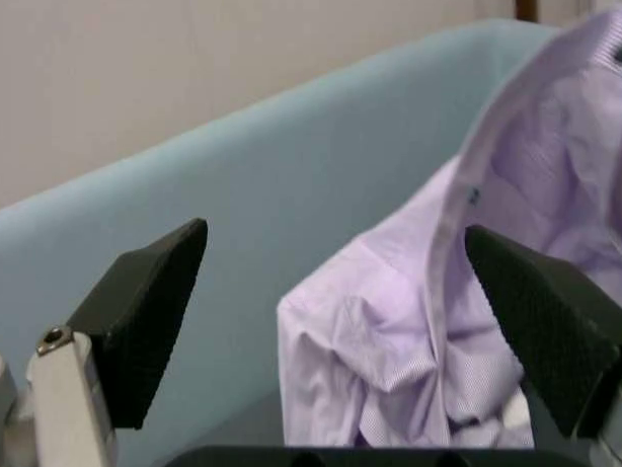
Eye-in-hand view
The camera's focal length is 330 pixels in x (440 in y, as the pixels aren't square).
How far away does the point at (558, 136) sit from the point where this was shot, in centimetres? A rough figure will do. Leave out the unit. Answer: 35
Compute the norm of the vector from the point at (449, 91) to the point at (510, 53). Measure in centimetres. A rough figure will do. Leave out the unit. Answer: 14
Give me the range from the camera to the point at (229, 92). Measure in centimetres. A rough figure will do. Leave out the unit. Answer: 66
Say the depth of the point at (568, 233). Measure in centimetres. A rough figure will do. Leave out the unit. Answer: 37
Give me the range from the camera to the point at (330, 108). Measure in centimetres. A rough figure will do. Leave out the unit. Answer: 59
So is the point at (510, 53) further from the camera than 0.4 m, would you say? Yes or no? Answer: Yes.
